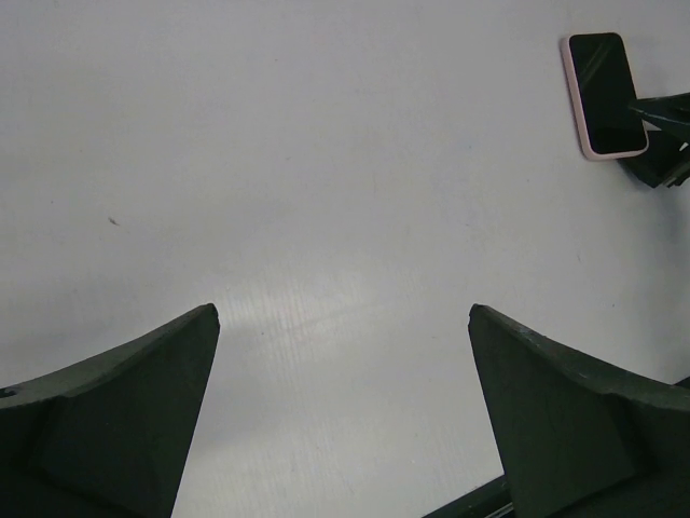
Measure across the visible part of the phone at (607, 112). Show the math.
Actual size ≈ 15.5 cm
Edges: (589, 33), (618, 158)
Apparent size = √((618 - 589)² + (158 - 33)²) = 128 px
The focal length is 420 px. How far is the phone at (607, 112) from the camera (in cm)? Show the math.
Distance = focal length × actual size / apparent size = 420 × 15.5 / 128 = 50.9 cm
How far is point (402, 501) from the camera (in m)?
0.333
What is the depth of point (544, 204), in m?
0.440
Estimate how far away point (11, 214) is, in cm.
26.0
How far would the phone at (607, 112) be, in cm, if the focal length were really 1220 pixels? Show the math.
Distance = focal length × actual size / apparent size = 1220 × 15.5 / 128 = 147.7 cm
